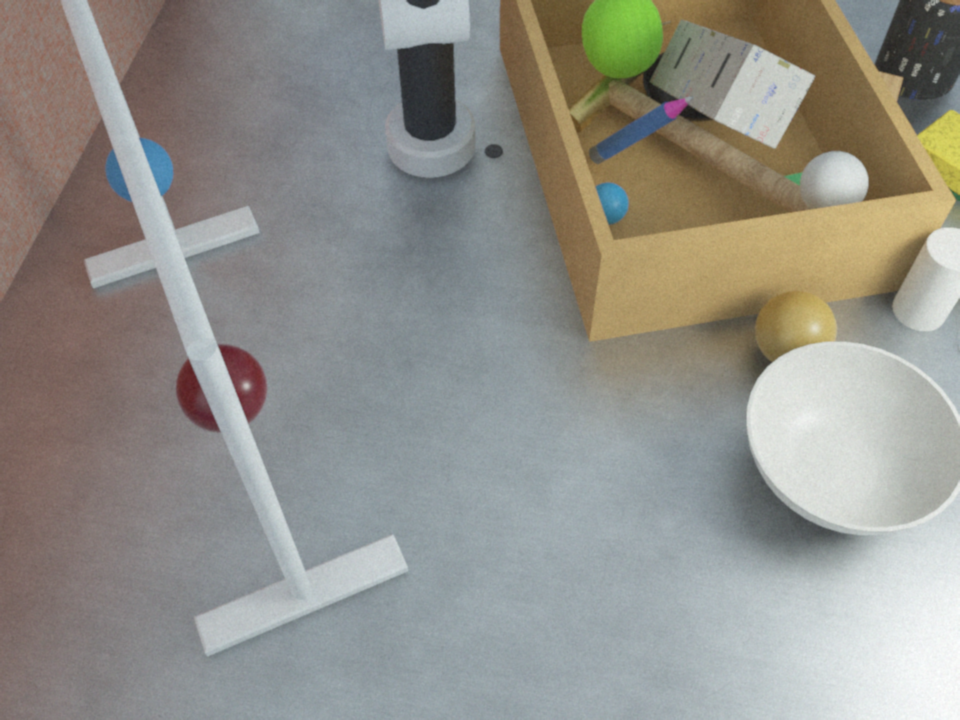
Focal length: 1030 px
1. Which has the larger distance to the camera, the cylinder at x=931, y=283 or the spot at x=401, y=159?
the spot at x=401, y=159
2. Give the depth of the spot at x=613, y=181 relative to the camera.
1018 millimetres
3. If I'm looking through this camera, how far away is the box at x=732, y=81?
869 millimetres
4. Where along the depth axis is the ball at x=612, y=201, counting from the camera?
955 millimetres
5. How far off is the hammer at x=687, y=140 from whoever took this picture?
996 millimetres
